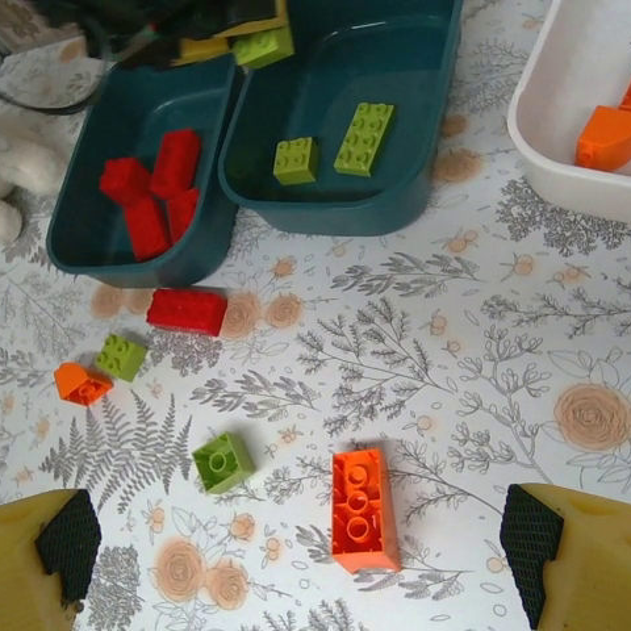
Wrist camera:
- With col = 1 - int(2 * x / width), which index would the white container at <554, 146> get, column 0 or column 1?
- Column 0.
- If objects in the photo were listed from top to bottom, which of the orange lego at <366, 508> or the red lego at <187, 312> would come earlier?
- The red lego.
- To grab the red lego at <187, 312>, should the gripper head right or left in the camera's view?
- Left.
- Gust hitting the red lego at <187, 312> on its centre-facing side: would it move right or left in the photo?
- Left.
